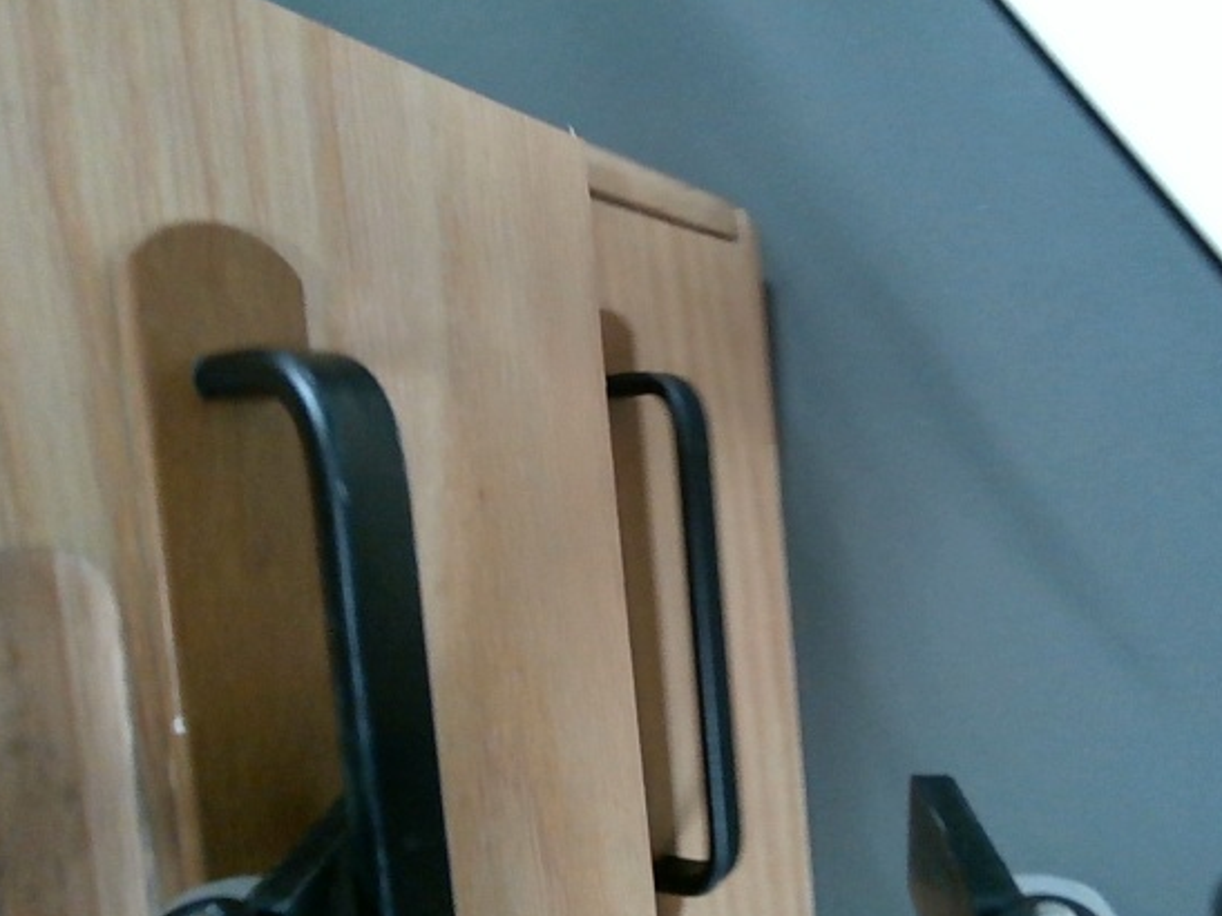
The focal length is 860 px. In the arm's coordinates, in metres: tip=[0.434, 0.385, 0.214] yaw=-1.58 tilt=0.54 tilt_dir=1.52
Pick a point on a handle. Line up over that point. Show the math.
Handle: at (678, 874)
Going straight down, the gripper lands at: (973, 565)
Offset right in the image ~ -0.061 m
Offset up in the image ~ -0.085 m
Image right, in the arm's axes = (cos(yaw), sin(yaw)) = (cos(-1.58), sin(-1.58)) = (-0.009, -1.000)
Image up, in the arm's axes = (-sin(yaw), cos(yaw)) = (1.000, -0.009)
Move = offset right * image right + offset up * image up = -0.061 * (-0.009, -1.000) + (-0.085) * (1.000, -0.009) = (-0.084, 0.062) m
Target = tip + move = (0.434, 0.385) + (-0.084, 0.062) = (0.350, 0.447) m
Distance to move = sqrt((-0.084)**2 + 0.062**2) = 0.104 m
Lined up before the move (within 0.02 m)? 0.104 >= 0.02, so no
